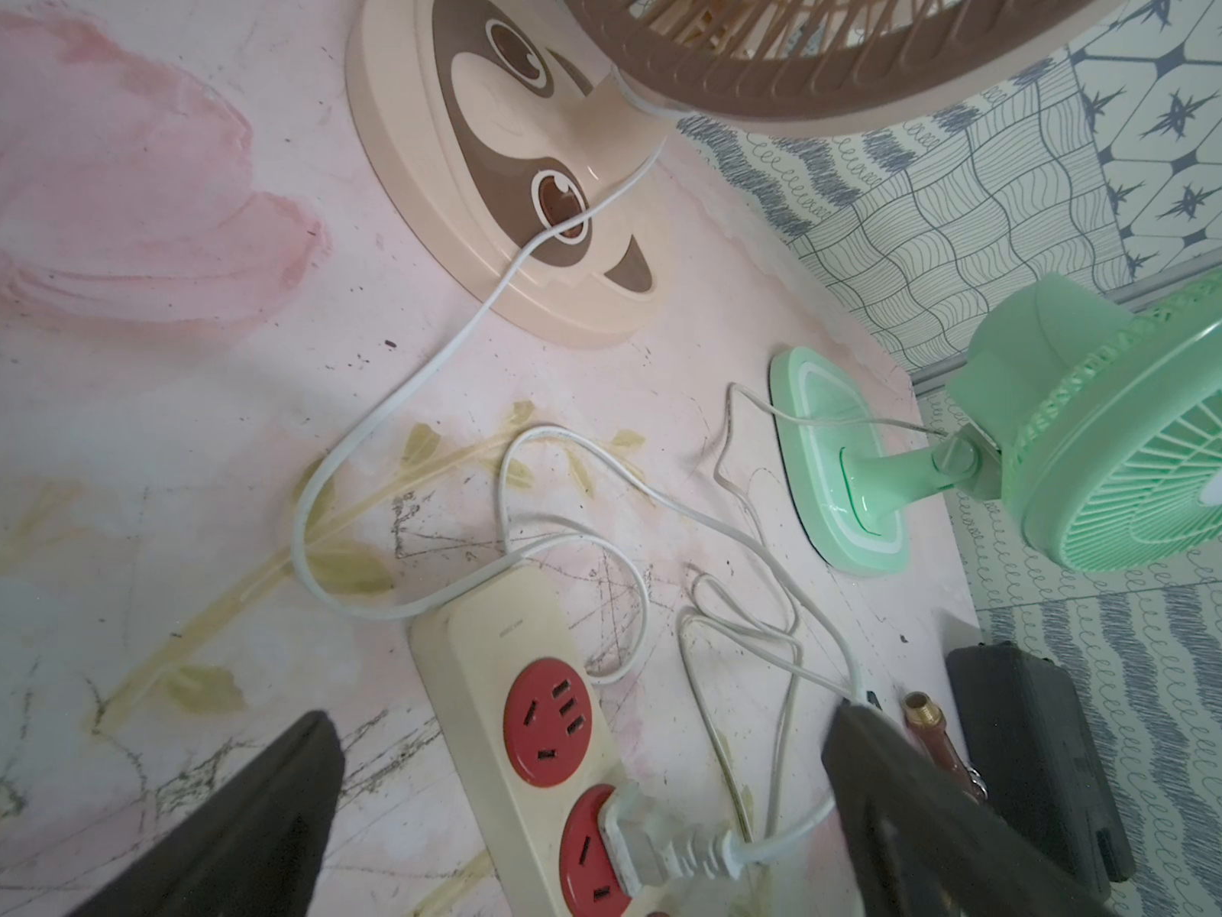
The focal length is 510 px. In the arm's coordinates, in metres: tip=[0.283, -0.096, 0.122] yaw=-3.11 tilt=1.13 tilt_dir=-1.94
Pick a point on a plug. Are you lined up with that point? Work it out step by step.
Plug: at (659, 848)
Where the gripper would land if it went straight down: (375, 747)
Offset right in the picture ≈ 0.076 m
Offset up in the picture ≈ -0.026 m
Picture right, in the arm's axes = (cos(yaw), sin(yaw)) = (cos(-3.11), sin(-3.11)) = (-1.000, -0.032)
Picture up, in the arm's axes = (-sin(yaw), cos(yaw)) = (0.032, -1.000)
Move = offset right × picture right + offset up × picture up = 0.076 × (-1.000, -0.032) + (-0.026) × (0.032, -1.000) = (-0.077, 0.024) m
Goal = tip + move = (0.283, -0.096) + (-0.077, 0.024) = (0.206, -0.072) m
Distance to move = √((-0.077)² + 0.024²) = 0.081 m
Lined up (within 0.02 m)? 0.081 ≥ 0.02, so no
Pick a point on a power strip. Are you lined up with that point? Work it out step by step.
Power strip: at (522, 740)
Where the gripper would land if it went straight down: (375, 747)
Offset right in the picture ≈ 0.036 m
Offset up in the picture ≈ 0.002 m
Picture right, in the arm's axes = (cos(yaw), sin(yaw)) = (cos(-3.11), sin(-3.11)) = (-1.000, -0.032)
Picture up, in the arm's axes = (-sin(yaw), cos(yaw)) = (0.032, -1.000)
Move = offset right × picture right + offset up × picture up = 0.036 × (-1.000, -0.032) + 0.002 × (0.032, -1.000) = (-0.036, -0.003) m
Goal = tip + move = (0.283, -0.096) + (-0.036, -0.003) = (0.247, -0.099) m
Distance to move = √((-0.036)² + (-0.003)²) = 0.036 m
Lined up (within 0.02 m)? 0.036 ≥ 0.02, so no
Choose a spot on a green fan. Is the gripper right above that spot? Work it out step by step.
Green fan: at (1148, 425)
Where the gripper would land if it went straight down: (375, 747)
Offset right in the picture ≈ 0.294 m
Offset up in the picture ≈ 0.134 m
Picture right, in the arm's axes = (cos(yaw), sin(yaw)) = (cos(-3.11), sin(-3.11)) = (-1.000, -0.032)
Picture up, in the arm's axes = (-sin(yaw), cos(yaw)) = (0.032, -1.000)
Move = offset right × picture right + offset up × picture up = 0.294 × (-1.000, -0.032) + 0.134 × (0.032, -1.000) = (-0.290, -0.143) m
Goal = tip + move = (0.283, -0.096) + (-0.290, -0.143) = (-0.007, -0.239) m
Distance to move = √((-0.290)² + (-0.143)²) = 0.323 m
Lined up (within 0.02 m)? 0.323 ≥ 0.02, so no
